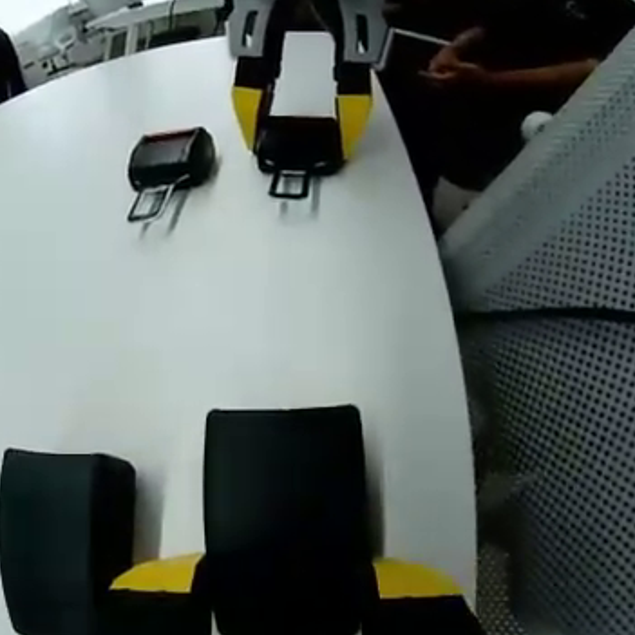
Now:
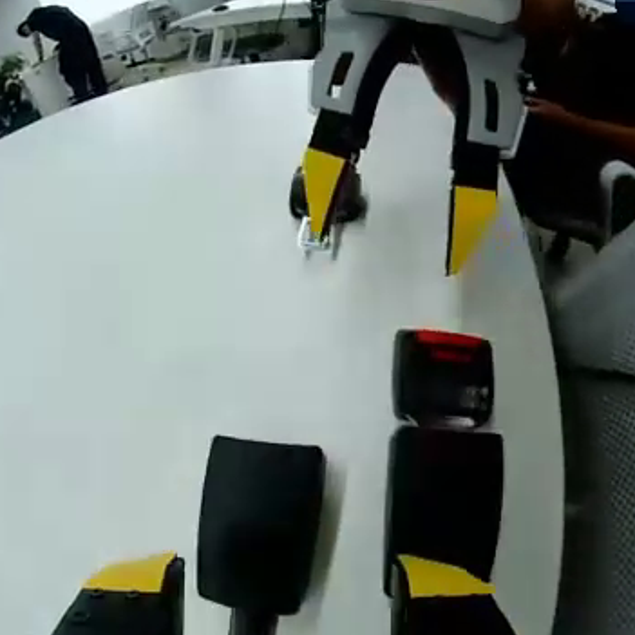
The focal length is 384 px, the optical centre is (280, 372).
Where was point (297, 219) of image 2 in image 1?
[139, 196]
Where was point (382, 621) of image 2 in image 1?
out of view
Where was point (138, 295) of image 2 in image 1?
out of view
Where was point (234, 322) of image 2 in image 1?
[60, 316]
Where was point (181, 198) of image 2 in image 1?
[37, 194]
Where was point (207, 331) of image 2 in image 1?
[35, 330]
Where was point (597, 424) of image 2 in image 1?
[512, 390]
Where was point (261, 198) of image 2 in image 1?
[109, 180]
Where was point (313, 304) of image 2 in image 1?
[140, 284]
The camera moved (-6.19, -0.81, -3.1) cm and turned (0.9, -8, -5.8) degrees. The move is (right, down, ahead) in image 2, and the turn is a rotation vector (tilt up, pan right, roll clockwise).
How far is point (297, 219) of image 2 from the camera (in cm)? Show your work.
In image 1: (139, 196)
Lens distortion: too large to triangulate
Depth ≈ 26.6 cm
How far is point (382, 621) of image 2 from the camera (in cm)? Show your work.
In image 1: out of view, so can't triangulate
Depth ≈ 14.4 cm
